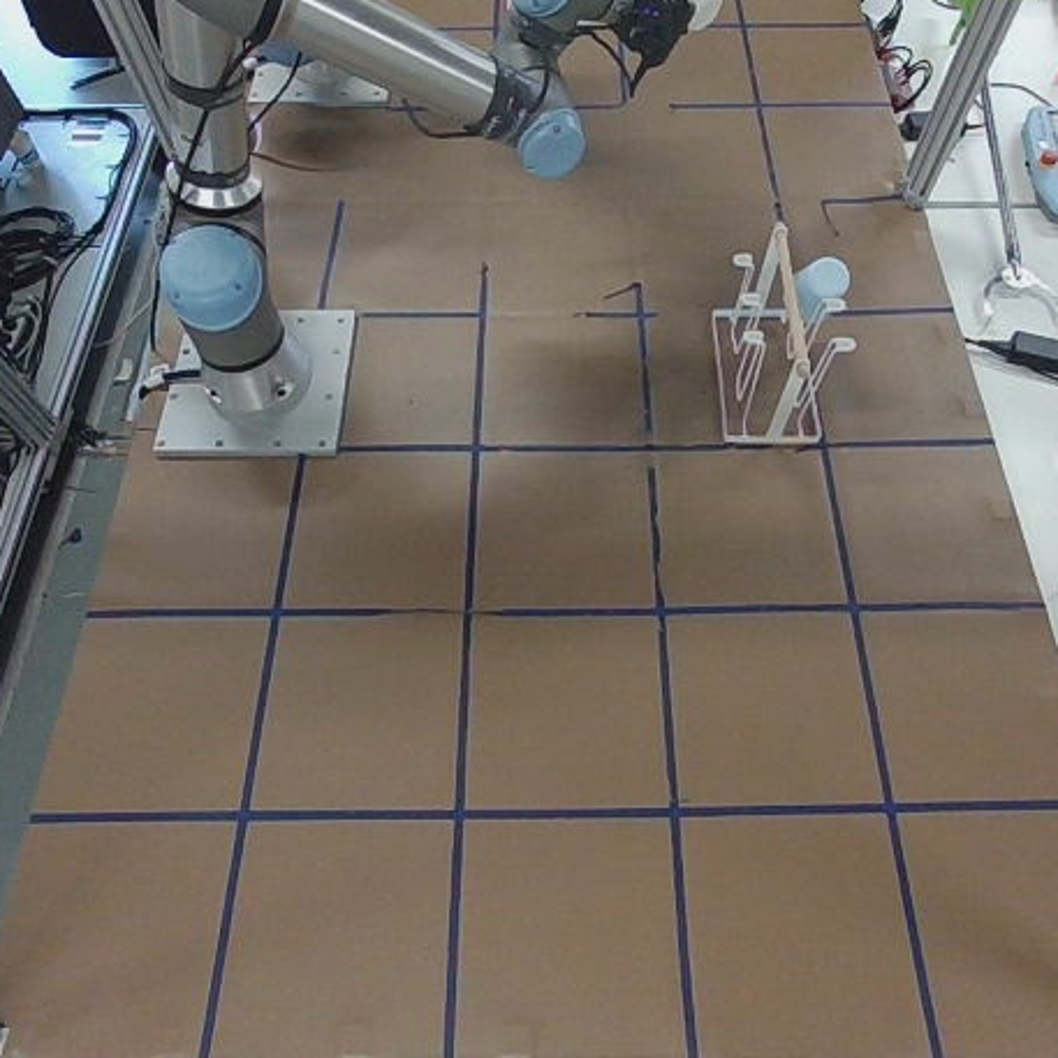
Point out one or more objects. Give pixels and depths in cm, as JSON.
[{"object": "black power adapter", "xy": [1040, 348], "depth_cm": 133.0}]
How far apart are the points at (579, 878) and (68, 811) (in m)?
0.572
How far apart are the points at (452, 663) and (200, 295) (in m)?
0.533
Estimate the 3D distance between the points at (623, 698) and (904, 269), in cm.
82.0
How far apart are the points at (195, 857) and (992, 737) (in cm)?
89.8
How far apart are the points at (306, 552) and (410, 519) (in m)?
0.139
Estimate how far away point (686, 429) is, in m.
1.191
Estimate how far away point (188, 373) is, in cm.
122.0
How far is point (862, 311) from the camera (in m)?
1.294
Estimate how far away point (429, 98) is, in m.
0.878
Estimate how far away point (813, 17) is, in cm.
166.8
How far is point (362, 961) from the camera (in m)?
0.876
